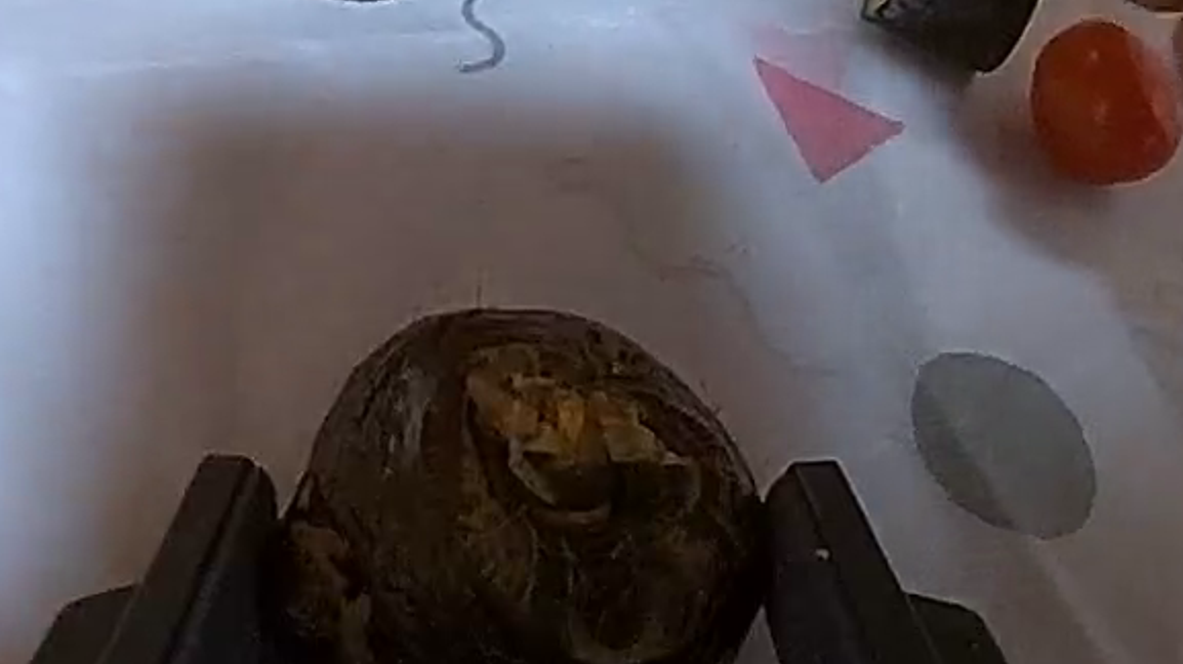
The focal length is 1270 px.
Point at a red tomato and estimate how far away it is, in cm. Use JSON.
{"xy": [1099, 99], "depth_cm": 20.0}
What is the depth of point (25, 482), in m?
0.13
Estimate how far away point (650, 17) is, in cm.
21.2
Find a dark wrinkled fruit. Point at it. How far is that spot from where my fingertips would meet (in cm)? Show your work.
Where the fingertips would meet: at (510, 479), depth ≈ 13.1 cm
Dark wrinkled fruit: at (519, 542), depth ≈ 10.4 cm
Forward = object depth − fingertip depth = 10.4 − 13.1 = -2.7 cm
Right of the fingertips ≈ 0.1 cm
Down from the fingertips ≈ -0.2 cm
Straight-line distance = √(forward² + right² + down²) = √((-2.7)² + 0.1² + (-0.2)²) = 2.7 cm
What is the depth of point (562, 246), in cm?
17.0
